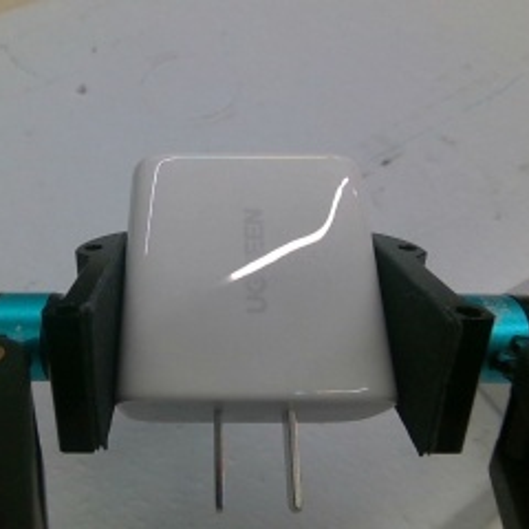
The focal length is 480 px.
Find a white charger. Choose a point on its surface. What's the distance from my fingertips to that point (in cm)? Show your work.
Where the fingertips would meet: at (246, 290), depth ≈ 11.2 cm
White charger: at (256, 336), depth ≈ 9.0 cm
Ahead = object depth − fingertip depth = 9.0 − 11.2 = -2.2 cm
Right of the fingertips ≈ 0.0 cm
Down from the fingertips ≈ 0.7 cm
Total distance = √(ahead² + right² + down²) = √((-2.2)² + 0.0² + 0.7²) = 2.3 cm
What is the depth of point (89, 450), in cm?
8.0
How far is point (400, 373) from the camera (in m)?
0.09
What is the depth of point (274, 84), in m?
0.24
